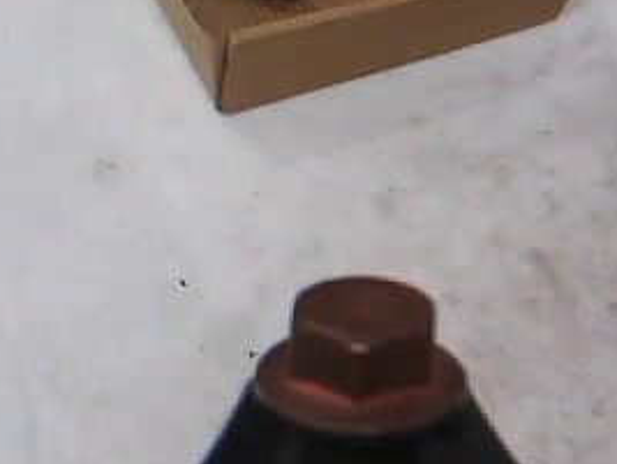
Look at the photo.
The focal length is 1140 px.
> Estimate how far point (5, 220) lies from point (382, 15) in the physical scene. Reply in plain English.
Roughly 14.6 centimeters in a straight line.
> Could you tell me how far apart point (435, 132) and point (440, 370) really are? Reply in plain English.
About 30.8 centimeters apart.
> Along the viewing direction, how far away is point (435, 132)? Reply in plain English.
Looks like 41.4 centimeters.
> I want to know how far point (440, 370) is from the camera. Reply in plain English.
Point (440, 370) sits about 11.2 centimeters away.
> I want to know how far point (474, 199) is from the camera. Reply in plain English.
Looks like 39.8 centimeters.
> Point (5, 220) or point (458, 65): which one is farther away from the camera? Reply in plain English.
It's point (458, 65).
